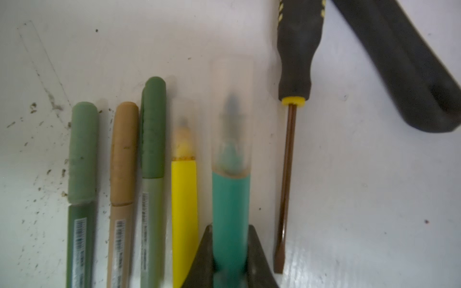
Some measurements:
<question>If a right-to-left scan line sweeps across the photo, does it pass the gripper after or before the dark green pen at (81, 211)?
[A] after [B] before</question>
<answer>B</answer>
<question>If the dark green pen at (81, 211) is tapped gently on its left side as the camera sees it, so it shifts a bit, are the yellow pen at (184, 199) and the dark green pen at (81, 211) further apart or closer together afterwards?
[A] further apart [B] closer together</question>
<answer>B</answer>
